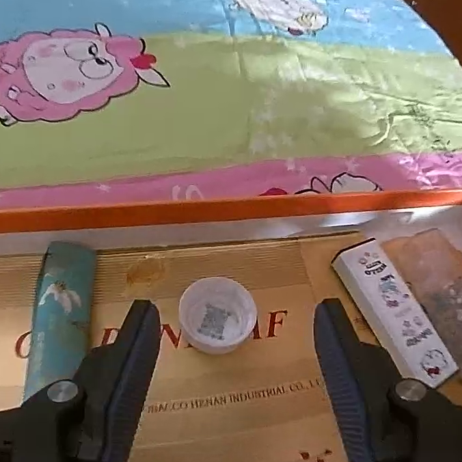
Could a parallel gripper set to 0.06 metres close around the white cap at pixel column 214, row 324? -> Yes.
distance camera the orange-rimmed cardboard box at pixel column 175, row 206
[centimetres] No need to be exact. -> 17 centimetres.
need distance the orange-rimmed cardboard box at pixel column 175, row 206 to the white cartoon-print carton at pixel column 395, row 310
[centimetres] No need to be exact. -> 11 centimetres.
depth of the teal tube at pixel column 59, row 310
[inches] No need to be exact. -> 6 inches.
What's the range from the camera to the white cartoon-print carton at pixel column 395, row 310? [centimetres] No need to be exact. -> 17 centimetres.
